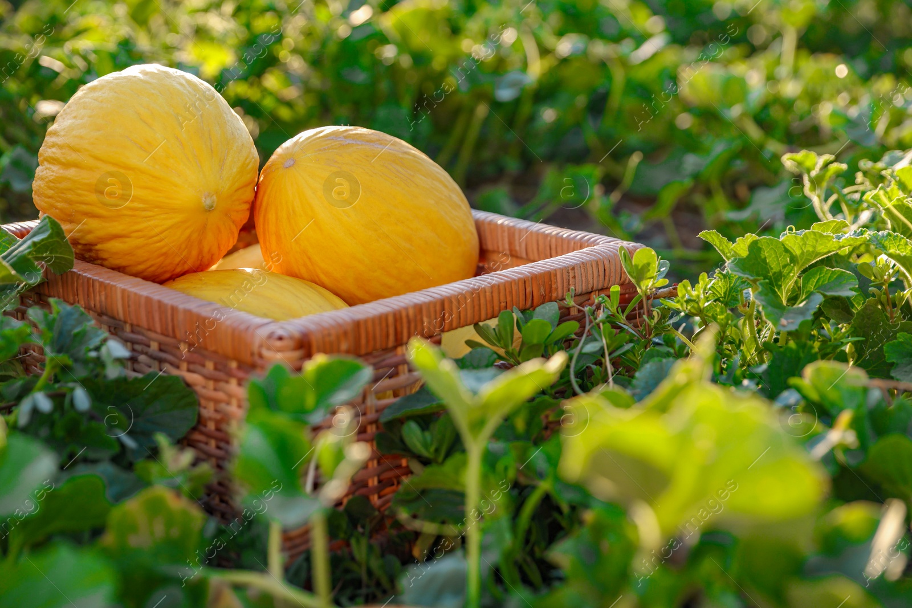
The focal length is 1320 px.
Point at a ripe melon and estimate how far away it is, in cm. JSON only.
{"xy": [362, 214], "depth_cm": 108.3}
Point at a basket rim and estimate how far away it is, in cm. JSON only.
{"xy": [354, 319], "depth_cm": 91.0}
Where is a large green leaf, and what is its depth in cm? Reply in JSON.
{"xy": [694, 457], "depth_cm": 67.5}
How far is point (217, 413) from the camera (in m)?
0.931
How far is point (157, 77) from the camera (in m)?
1.065
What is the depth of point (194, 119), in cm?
106.1
